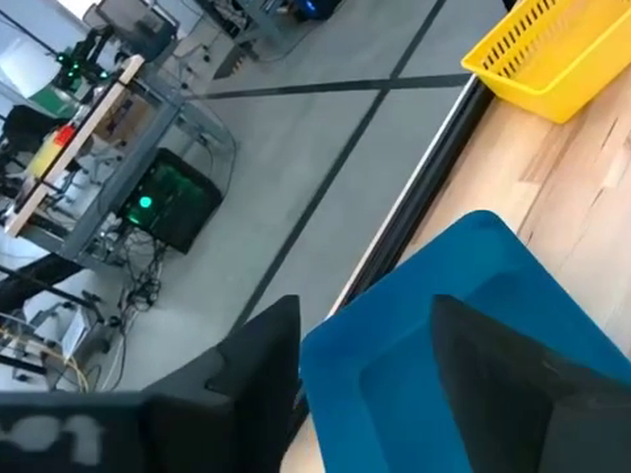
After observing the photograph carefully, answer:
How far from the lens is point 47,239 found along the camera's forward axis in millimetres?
2523

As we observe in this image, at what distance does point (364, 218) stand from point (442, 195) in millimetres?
1345

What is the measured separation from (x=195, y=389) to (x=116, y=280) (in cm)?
328.4

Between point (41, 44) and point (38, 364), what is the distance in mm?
2047

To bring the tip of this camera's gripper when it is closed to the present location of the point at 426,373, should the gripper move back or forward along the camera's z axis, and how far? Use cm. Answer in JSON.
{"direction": "forward", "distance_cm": 22.1}

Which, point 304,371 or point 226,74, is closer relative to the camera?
point 304,371

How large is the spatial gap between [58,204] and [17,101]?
68.9cm

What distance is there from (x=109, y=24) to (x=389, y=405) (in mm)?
3542

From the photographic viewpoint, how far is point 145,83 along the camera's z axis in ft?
9.09

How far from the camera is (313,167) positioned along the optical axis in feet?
7.28

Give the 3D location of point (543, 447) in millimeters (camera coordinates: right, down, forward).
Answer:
(32, 30, 59)

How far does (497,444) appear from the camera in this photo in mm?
71

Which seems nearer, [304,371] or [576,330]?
[576,330]

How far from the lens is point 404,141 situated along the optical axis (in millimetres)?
1848

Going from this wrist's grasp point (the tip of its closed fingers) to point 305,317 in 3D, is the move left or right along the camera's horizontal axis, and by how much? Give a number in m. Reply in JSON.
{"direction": "left", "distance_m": 0.052}

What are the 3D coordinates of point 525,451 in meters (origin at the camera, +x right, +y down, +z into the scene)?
(0.032, 0.033, 0.063)

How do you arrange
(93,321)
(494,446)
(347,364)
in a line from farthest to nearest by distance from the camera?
(93,321)
(347,364)
(494,446)

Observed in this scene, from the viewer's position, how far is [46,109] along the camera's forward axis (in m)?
2.52

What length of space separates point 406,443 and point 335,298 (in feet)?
4.31

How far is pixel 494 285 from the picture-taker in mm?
329

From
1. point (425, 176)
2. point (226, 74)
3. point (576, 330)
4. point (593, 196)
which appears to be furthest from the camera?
point (226, 74)

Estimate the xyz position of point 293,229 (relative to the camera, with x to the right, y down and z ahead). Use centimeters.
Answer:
(-10.2, -3.4, 205.0)

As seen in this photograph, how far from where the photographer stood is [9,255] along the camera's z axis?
2.68 meters

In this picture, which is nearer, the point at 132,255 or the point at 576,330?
the point at 576,330

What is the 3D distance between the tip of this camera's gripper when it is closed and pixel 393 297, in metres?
0.23

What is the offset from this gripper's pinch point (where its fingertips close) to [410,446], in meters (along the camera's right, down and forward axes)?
(0.056, 0.134, 0.200)

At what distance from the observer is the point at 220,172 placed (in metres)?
2.97
